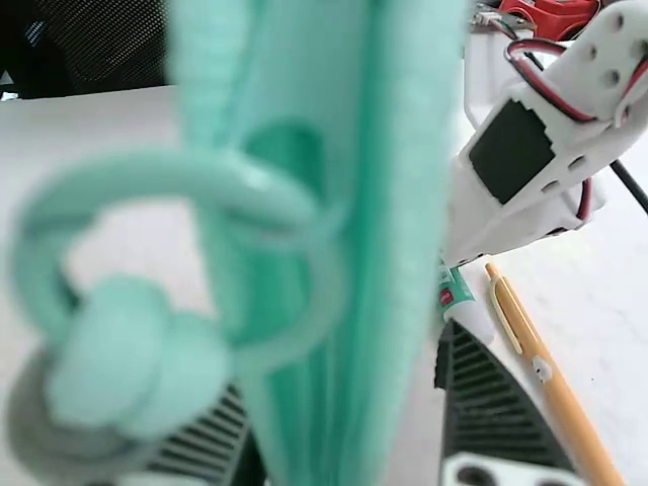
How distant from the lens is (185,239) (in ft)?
0.92

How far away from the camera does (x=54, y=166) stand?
1.066 feet

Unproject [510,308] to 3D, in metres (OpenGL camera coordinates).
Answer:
(0.099, -0.033, -0.243)

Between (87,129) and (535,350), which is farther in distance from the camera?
(87,129)

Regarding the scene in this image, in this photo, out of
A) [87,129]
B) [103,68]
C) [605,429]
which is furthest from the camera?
[103,68]

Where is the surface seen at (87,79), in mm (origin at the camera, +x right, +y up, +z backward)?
(-280, 199, -545)

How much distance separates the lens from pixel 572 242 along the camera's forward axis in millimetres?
276

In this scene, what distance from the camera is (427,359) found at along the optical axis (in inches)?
8.93

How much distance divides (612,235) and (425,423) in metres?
0.17

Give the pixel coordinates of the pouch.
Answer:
[405, 153]

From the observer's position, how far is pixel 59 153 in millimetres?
334

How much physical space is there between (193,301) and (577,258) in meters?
0.22

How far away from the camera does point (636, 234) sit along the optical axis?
0.28 m

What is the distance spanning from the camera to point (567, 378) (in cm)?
22.3

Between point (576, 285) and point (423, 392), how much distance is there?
11.2cm

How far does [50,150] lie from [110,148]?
0.146 ft

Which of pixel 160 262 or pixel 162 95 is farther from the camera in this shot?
pixel 162 95

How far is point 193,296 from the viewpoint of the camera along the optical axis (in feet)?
0.83
